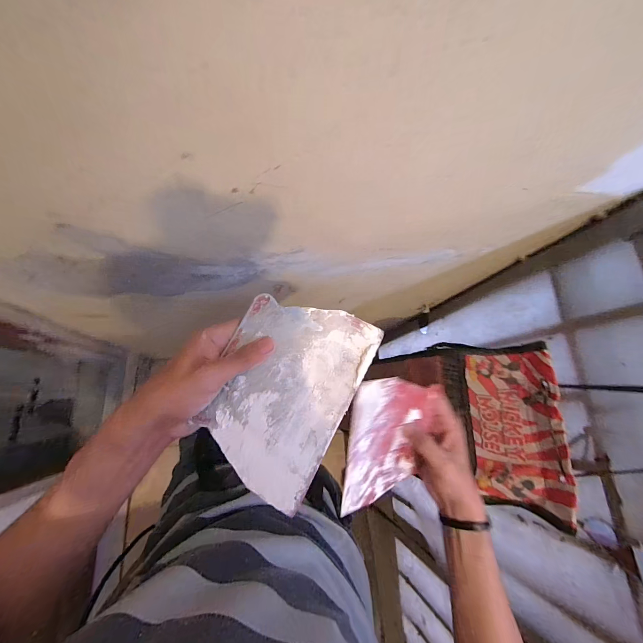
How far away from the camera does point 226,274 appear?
52.2cm

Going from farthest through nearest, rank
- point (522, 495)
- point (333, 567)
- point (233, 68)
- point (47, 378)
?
point (47, 378)
point (522, 495)
point (333, 567)
point (233, 68)

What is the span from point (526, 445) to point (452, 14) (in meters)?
0.536

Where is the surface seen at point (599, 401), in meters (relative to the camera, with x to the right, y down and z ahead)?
(0.361, 0.103, 0.386)

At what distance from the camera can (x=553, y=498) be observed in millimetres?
432

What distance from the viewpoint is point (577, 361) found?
0.412m

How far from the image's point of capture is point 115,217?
1.164ft

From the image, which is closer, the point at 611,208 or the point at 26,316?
the point at 611,208

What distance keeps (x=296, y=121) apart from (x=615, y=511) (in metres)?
0.573

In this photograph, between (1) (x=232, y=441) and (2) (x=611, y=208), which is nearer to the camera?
(1) (x=232, y=441)

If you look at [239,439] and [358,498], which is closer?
[239,439]

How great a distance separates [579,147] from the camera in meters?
0.285

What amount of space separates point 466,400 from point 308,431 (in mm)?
383

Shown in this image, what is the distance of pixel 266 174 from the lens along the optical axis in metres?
0.297

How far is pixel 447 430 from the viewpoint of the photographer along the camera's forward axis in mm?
389

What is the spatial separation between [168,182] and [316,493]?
18.11 inches

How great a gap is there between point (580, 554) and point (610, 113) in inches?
20.97

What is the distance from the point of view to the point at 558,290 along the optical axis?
0.442 meters

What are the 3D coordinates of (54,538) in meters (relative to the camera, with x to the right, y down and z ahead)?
(-0.222, 0.180, 0.248)

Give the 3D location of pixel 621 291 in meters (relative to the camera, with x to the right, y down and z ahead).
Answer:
(0.368, -0.037, 0.365)

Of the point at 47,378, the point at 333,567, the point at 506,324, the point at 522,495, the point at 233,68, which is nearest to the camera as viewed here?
the point at 233,68

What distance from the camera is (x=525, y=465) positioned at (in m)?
0.467

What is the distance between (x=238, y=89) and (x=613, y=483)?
1.958 ft
